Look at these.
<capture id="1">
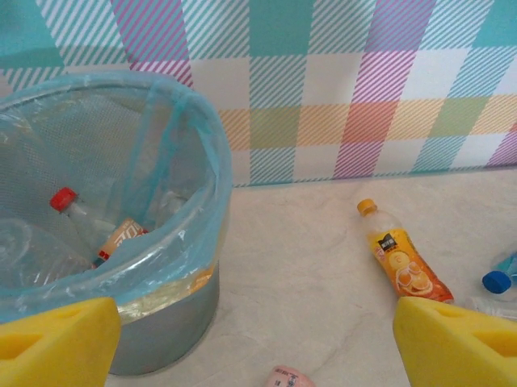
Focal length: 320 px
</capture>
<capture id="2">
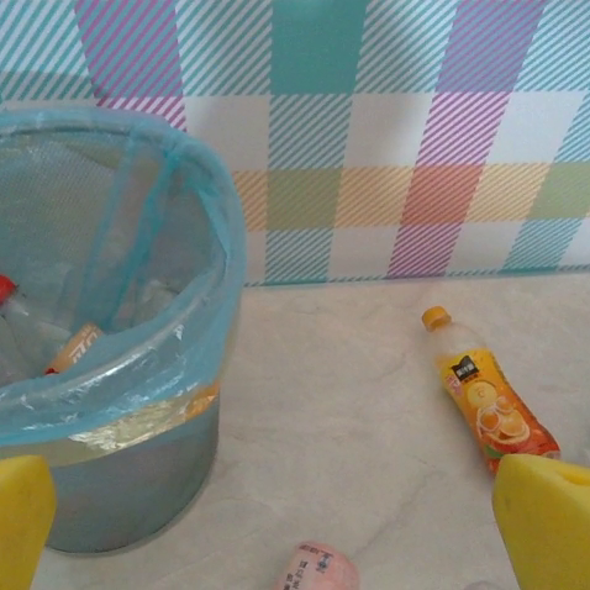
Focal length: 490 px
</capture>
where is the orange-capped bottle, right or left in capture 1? right
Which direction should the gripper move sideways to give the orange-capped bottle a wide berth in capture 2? left
